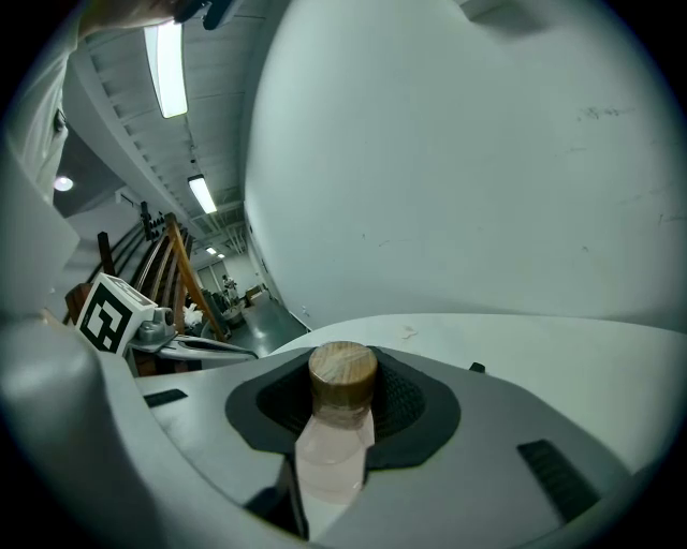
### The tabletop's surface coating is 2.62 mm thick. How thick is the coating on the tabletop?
The tabletop's coating is 2.62 mm thick.

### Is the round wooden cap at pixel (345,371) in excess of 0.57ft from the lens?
no

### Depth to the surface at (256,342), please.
7.7ft

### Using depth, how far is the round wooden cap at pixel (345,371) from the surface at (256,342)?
9.7ft

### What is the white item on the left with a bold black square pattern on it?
It is a white box-like object with a black-and-white fiducial marker on its face.

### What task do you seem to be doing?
Gripping a small capped bottle

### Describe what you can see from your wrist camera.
A gripper with dark pads is in the foreground over a white surface, with a wood-look capped bottle between its jaws. A large pale wall with a few scuff marks fills the right side. On the left, a long room with bright ceiling lights, wooden beams and assorted items stretches into the background.

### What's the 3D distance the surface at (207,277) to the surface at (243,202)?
8.6ft

